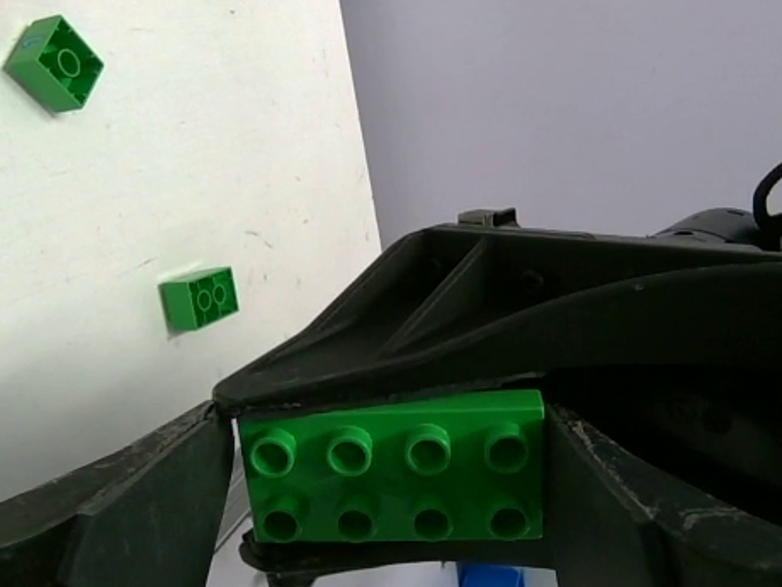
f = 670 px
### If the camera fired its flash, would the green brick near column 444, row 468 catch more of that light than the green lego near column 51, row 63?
Yes.

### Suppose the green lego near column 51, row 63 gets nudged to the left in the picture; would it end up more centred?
No.

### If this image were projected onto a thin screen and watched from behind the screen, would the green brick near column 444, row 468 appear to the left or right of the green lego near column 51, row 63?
Left.

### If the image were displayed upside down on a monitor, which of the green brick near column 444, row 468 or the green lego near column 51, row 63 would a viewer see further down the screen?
The green lego.

